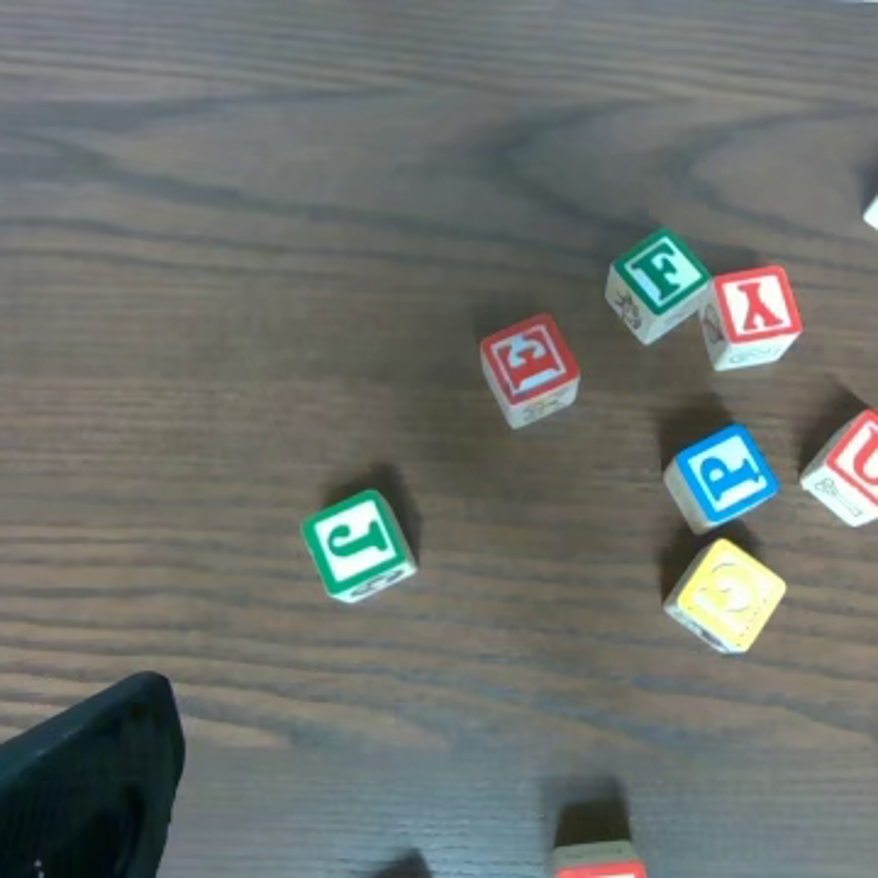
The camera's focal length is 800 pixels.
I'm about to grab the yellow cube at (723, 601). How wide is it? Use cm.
Something like 3.3 cm.
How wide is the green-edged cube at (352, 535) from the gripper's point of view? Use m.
Something like 0.031 m.
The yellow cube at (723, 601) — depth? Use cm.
Looks like 28.3 cm.
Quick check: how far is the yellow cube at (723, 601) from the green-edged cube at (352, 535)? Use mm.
Looks like 135 mm.
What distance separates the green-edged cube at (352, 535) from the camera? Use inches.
I'd say 11.2 in.
